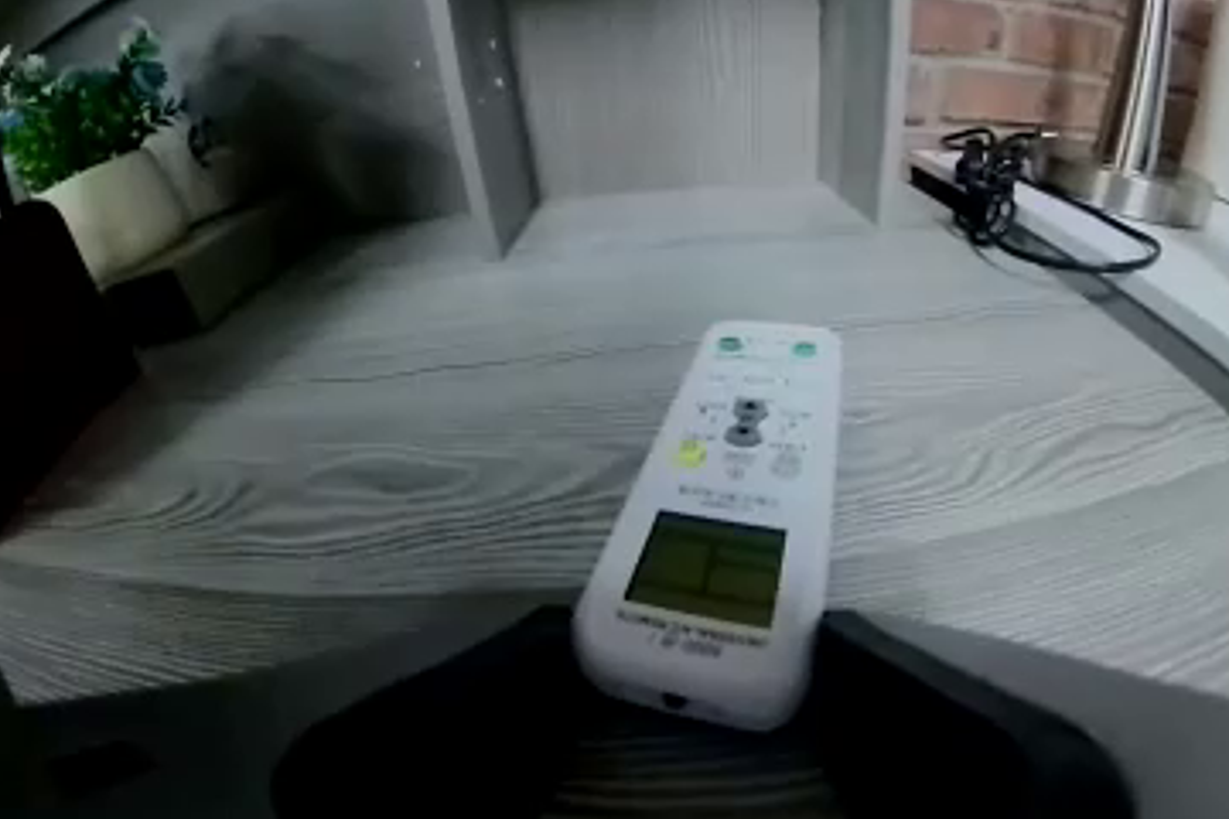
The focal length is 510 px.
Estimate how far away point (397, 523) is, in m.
0.144
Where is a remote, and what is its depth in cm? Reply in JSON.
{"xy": [728, 493], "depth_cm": 12.2}
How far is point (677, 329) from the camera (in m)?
0.230
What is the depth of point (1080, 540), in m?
0.123
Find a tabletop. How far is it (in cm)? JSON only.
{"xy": [1060, 458], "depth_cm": 14.9}
